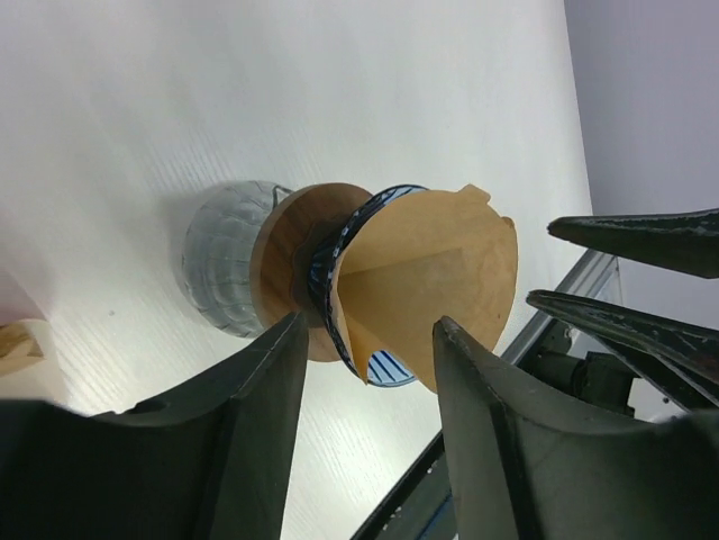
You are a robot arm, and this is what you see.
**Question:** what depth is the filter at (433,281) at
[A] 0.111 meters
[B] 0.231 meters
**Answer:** [B]

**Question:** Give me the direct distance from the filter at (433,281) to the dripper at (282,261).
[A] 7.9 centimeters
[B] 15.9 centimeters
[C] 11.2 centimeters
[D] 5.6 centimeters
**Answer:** [A]

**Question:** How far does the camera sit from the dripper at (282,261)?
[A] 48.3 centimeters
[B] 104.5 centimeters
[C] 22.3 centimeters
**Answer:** [C]

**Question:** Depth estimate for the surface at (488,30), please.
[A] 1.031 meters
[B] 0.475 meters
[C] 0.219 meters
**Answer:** [B]

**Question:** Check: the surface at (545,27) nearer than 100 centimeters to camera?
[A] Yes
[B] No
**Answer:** [A]

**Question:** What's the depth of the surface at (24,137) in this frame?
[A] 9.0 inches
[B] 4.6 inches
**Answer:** [A]

